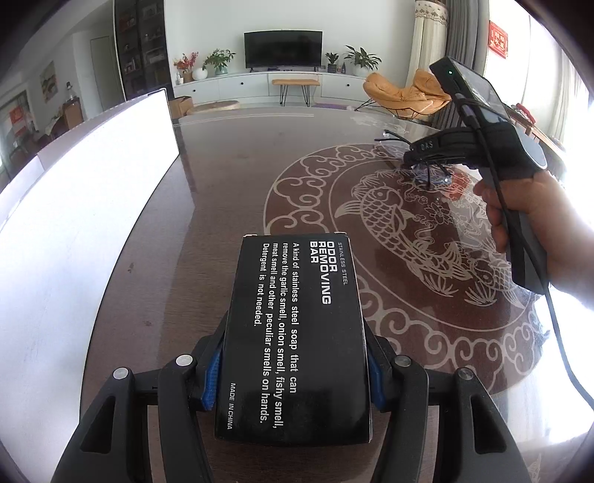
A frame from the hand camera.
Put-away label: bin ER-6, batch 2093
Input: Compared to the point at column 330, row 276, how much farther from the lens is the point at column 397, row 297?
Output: Around 2.1 cm deeper.
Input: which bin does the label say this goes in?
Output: The label says bin ER-6.
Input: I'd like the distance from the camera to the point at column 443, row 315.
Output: Estimated at 12.0 cm.
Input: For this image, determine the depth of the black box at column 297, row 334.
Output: Depth: 8.9 cm.
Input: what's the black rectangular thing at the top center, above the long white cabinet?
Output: It's a flat-screen TV.
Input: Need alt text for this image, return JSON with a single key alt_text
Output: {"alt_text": "Black gripper holding a small printed box above a shiny decorated tabletop in a bright living room"}
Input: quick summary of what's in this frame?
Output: A gripper holds a small black printed box over a glossy brown patterned table while a hand on the right holds a black handheld device, with a living room behind.
